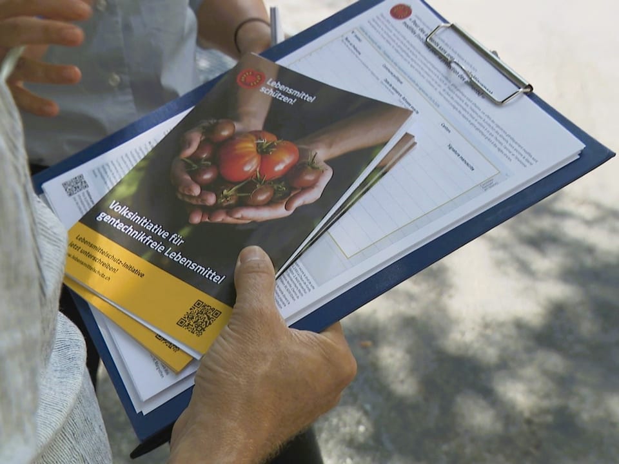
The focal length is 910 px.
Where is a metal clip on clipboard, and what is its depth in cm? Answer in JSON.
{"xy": [483, 55], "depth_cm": 84.9}
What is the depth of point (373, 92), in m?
0.848
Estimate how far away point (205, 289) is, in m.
0.762
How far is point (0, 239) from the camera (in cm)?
47.3
